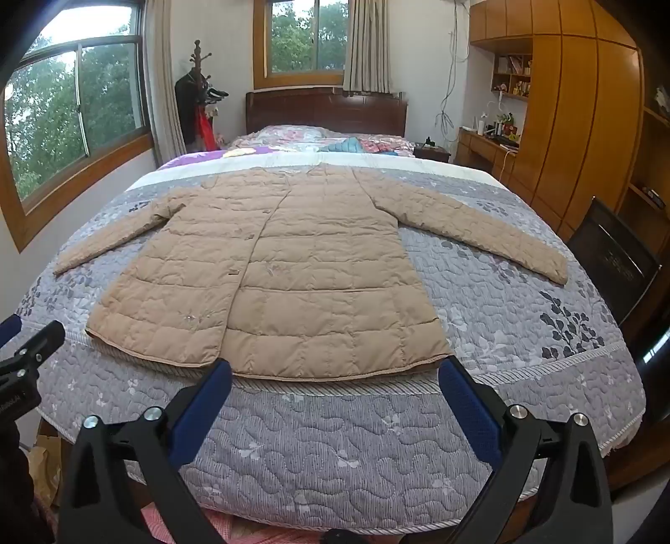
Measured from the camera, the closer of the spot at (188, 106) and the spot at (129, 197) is the spot at (129, 197).
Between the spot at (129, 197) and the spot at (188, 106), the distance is 2.010m.
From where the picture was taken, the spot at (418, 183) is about 0.666m away.
